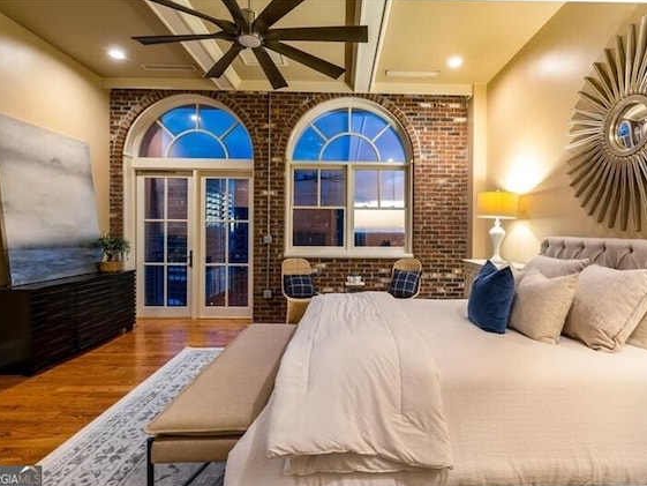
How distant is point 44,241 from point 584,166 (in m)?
5.01

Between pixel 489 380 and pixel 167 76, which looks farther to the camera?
pixel 167 76

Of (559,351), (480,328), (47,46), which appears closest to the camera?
(559,351)

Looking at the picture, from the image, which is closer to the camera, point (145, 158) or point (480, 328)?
point (480, 328)

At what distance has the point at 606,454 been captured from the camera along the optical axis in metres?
1.34

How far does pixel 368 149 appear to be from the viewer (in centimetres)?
493

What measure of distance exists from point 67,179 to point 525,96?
5.11 metres

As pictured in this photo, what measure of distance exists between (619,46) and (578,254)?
1.48 metres

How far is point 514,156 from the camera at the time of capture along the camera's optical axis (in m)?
3.75

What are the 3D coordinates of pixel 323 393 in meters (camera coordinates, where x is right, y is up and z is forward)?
(0.00, -0.58, 1.32)

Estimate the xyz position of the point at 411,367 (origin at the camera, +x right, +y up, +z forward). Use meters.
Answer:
(0.36, -0.51, 1.38)

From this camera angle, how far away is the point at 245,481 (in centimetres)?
130

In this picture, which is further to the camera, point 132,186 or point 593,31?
point 132,186

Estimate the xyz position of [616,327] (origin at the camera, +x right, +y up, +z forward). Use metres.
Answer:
(1.43, -0.41, 1.61)

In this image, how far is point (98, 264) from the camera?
4.36 meters

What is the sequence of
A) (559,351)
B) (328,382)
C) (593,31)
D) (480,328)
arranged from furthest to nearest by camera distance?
1. (593,31)
2. (480,328)
3. (559,351)
4. (328,382)

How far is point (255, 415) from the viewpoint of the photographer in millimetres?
1536

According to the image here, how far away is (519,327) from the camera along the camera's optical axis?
188 centimetres

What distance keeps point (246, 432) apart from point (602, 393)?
1474 mm

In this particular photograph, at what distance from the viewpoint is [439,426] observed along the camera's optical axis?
4.29 ft

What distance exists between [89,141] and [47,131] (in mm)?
666

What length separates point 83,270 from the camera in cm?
410

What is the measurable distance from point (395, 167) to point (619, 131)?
2.86 meters
